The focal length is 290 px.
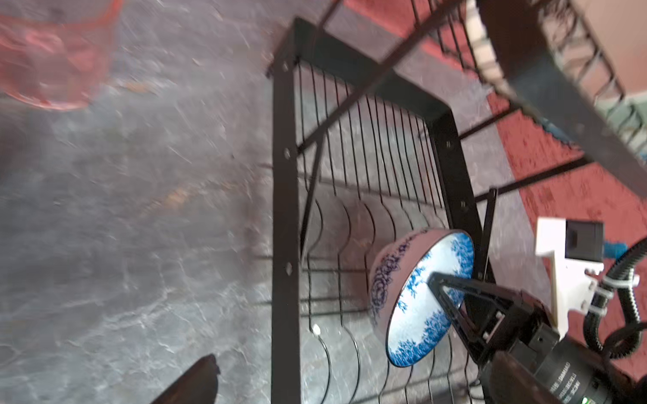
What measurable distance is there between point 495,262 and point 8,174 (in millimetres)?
605

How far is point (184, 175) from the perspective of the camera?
27.1 centimetres

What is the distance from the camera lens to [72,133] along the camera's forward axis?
9.44 inches

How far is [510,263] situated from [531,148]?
349 millimetres

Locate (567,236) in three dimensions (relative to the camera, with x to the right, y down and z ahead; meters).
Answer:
(0.197, 0.026, 0.214)

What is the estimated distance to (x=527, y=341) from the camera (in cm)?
20.6

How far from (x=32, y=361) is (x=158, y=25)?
0.907 feet

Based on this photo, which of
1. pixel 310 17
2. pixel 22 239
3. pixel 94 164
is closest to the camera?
pixel 22 239

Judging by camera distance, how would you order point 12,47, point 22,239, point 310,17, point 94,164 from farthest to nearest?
point 310,17 > point 94,164 > point 22,239 > point 12,47

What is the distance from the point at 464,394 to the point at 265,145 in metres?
0.378

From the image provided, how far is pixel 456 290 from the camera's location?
0.909ft

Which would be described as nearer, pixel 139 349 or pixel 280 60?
pixel 139 349

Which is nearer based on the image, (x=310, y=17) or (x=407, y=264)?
(x=407, y=264)

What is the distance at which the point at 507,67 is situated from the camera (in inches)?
4.25

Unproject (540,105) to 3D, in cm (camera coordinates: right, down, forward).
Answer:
(9.5, -3.9, 11.8)

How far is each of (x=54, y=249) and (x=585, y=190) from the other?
0.868m

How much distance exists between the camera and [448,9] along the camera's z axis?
0.429 ft

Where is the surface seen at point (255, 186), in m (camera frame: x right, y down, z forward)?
(-0.066, -0.015, 0.304)

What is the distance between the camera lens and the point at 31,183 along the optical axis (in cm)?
21.8

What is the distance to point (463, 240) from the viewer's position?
0.853 ft

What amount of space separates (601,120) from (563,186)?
2.229 ft

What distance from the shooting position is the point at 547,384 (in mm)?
197

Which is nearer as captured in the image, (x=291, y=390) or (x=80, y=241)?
(x=291, y=390)
